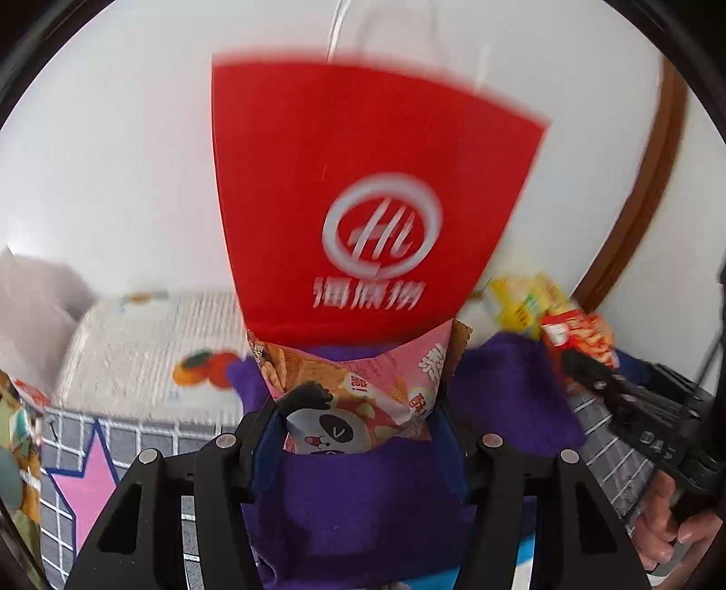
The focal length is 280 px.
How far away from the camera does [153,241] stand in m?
0.266

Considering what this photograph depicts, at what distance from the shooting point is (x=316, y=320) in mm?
258

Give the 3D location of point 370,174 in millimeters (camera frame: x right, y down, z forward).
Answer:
(8, -86, 156)

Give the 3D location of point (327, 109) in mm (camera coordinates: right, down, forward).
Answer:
(-17, -112, 121)

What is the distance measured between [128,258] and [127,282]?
0.145 feet

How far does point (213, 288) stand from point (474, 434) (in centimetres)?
35.4

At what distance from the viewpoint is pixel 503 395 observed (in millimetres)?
279

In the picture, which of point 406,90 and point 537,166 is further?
point 537,166

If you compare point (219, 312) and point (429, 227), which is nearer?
point (429, 227)

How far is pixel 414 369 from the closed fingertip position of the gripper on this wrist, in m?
0.041

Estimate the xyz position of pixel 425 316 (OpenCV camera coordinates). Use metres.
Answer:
(0.067, 0.001, 0.274)

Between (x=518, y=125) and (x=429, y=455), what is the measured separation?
281 mm

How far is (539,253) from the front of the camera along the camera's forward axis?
1.365 ft

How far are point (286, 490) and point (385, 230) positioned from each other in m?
0.219

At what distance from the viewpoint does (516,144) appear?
0.145 metres

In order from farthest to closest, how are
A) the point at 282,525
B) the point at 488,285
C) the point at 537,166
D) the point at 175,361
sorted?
the point at 488,285 → the point at 537,166 → the point at 175,361 → the point at 282,525

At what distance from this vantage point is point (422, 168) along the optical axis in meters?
0.156

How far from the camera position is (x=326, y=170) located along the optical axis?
15.0 centimetres

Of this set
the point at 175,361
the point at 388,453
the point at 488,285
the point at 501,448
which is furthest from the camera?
the point at 488,285

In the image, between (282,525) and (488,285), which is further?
(488,285)

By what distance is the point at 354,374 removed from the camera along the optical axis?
9.7 centimetres

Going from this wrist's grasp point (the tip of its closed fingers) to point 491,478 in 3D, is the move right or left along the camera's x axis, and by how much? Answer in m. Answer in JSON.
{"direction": "right", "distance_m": 0.036}

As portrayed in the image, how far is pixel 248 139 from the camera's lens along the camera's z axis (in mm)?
126

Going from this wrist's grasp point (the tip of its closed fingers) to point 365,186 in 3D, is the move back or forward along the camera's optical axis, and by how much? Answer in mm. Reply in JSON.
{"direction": "forward", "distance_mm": 32}

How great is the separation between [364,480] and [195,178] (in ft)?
1.100

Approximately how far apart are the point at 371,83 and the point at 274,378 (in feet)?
0.501

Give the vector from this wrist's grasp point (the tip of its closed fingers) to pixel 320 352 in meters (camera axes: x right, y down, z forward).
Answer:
(-0.034, 0.000, 0.124)
